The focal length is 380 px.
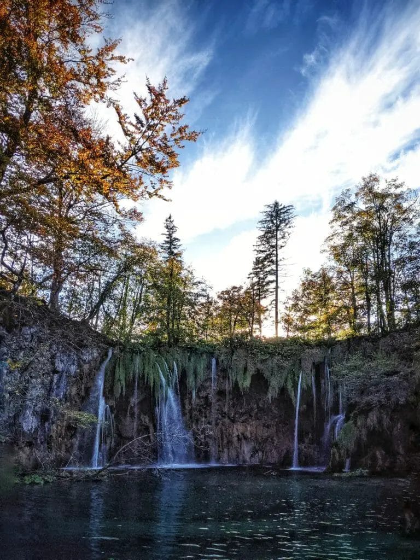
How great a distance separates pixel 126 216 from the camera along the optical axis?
11.7m

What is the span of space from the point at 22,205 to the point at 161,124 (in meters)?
3.04

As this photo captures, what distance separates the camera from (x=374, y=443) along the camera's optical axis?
13.5 metres

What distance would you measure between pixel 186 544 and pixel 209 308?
2543cm

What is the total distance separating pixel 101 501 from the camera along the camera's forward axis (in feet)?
26.9

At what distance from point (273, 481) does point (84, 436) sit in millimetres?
7602

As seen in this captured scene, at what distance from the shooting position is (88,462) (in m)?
14.9

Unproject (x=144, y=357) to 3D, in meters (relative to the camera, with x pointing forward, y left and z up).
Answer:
(17.27, 2.96, -3.47)

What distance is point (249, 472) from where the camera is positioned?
564 inches

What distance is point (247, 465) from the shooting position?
17.4 m

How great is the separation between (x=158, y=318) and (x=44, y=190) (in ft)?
60.8

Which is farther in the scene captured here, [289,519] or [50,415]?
[50,415]

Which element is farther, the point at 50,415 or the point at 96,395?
the point at 96,395

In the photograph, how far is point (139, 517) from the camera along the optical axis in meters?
7.10

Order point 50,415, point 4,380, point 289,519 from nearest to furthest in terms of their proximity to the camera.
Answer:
point 289,519 → point 4,380 → point 50,415

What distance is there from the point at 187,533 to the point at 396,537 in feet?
10.8

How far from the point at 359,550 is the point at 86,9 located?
10.8 metres

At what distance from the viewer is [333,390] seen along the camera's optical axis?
17531 mm

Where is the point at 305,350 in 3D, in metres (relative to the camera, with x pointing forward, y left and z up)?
(18.89, -4.71, -3.45)

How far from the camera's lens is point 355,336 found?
18500mm

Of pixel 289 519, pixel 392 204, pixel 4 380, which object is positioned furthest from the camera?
pixel 392 204

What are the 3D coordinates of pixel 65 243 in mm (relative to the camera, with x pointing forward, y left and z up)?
(7984, 2990, 754)

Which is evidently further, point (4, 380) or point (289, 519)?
point (4, 380)
